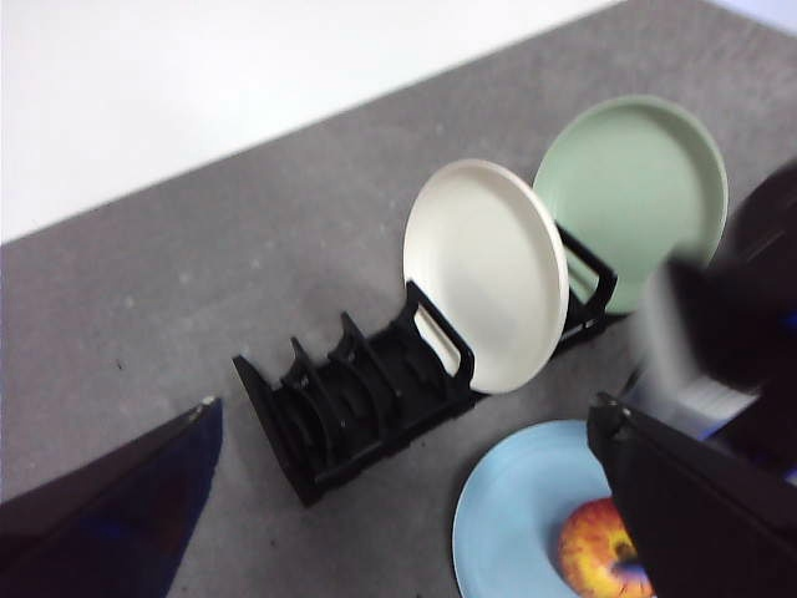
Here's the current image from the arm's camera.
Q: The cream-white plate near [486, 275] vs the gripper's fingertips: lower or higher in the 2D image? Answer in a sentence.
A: In the 2D image, the cream-white plate near [486, 275] appears higher than the gripper's fingertips.
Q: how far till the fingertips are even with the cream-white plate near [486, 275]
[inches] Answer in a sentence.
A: Moving straight along its axis, the tool tip reaches the level of the cream-white plate near [486, 275] after 14.2 in.
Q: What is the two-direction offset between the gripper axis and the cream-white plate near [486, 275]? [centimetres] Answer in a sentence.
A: The sideways and vertical offset from the gripper's axis to the cream-white plate near [486, 275] is 6.9 cm to the right and 8.3 cm down.
